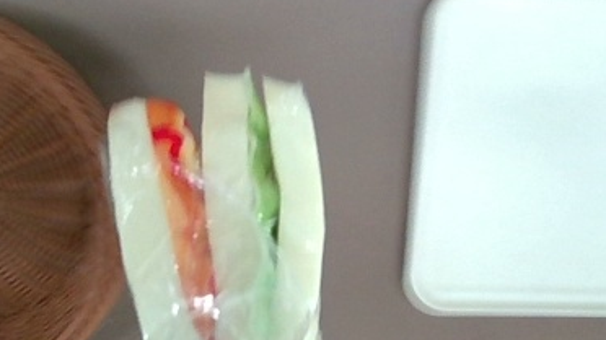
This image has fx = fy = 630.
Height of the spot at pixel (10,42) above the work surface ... 2.1 inches.
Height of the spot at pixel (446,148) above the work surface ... 0.0 inches.
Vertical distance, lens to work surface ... 18.5 inches.
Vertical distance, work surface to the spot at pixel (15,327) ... 1.1 inches.
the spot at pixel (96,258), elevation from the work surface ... 1.3 inches.
